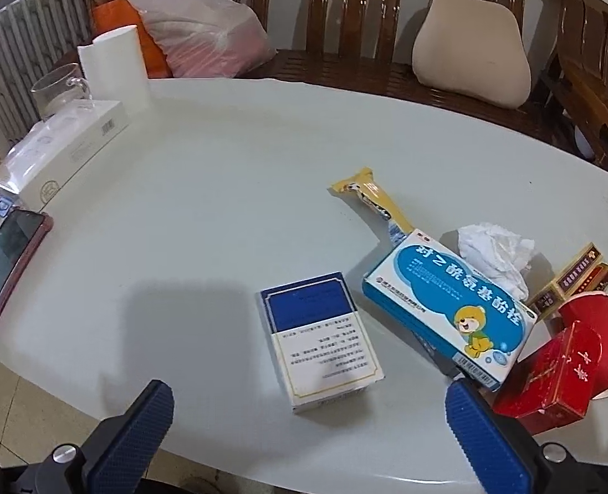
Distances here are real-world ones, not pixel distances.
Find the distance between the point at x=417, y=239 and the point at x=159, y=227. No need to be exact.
Around 22 centimetres, point to point.
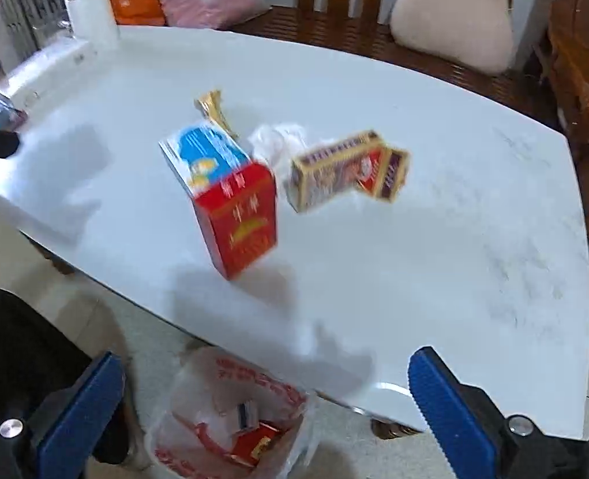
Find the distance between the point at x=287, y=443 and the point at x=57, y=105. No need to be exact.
Around 64 centimetres, point to point.
